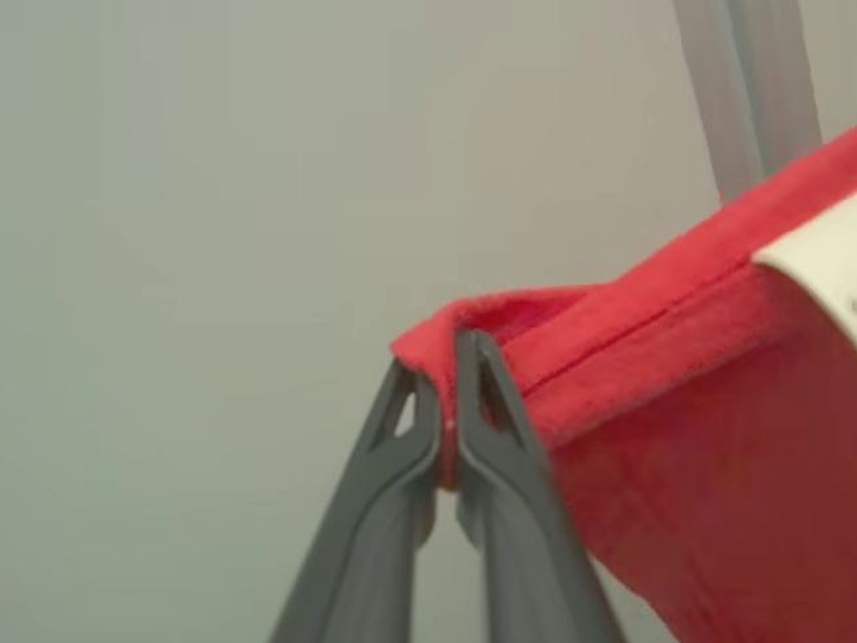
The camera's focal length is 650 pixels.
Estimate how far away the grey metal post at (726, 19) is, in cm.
36.5
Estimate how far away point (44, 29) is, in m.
0.355
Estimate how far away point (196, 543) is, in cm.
42.5
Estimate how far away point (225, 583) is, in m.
0.432
